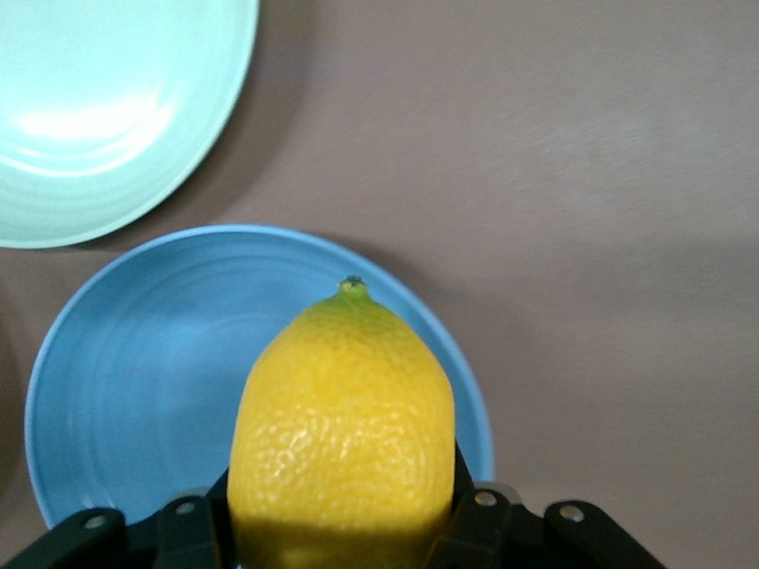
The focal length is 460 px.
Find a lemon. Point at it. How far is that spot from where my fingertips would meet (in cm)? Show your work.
Where the fingertips would meet: pixel (352, 453), depth ≈ 16.4 cm
Lemon: pixel (344, 456), depth ≈ 9.6 cm
Forward = object depth - fingertip depth = 9.6 - 16.4 = -6.8 cm
Right of the fingertips ≈ 0.3 cm
Down from the fingertips ≈ -2.4 cm
Total distance = √(forward² + right² + down²) = √((-6.8)² + 0.3² + (-2.4)²) = 7.2 cm
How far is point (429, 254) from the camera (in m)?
0.199
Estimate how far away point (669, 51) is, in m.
0.179
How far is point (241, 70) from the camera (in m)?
0.174
